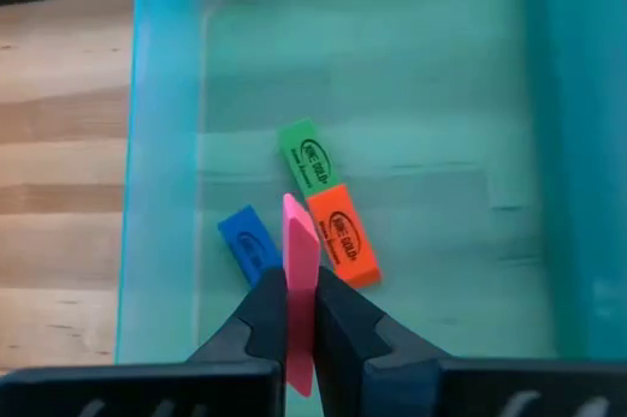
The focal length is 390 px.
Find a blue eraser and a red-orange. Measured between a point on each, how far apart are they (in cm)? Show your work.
Blue eraser: at (247, 244), depth ~ 19.6 cm
Red-orange: at (343, 236), depth ~ 18.7 cm
Gap across the image ~ 4.7 cm
Depth gap = 19.6 - 18.7 = 0.9 cm
Straight-line distance = sqrt(gap across the image**2 + depth gap**2) = sqrt(4.7**2 + 0.9**2) = 4.8 cm
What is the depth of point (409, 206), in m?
0.19
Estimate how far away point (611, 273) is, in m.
0.15
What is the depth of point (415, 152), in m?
0.20
